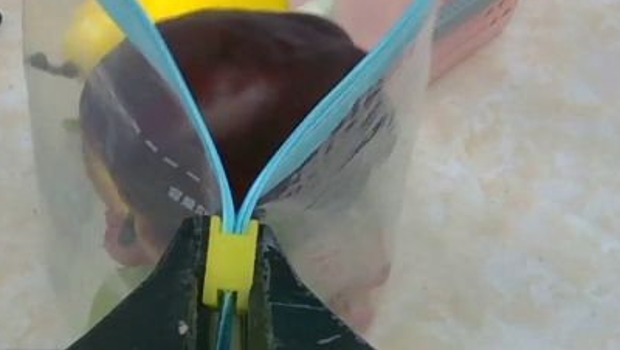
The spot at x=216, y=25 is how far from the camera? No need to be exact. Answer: Approximately 168 mm
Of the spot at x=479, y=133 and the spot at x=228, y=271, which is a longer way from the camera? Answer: The spot at x=479, y=133
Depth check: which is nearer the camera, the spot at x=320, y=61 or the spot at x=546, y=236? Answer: The spot at x=320, y=61
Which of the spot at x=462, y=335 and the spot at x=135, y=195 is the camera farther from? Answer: The spot at x=462, y=335
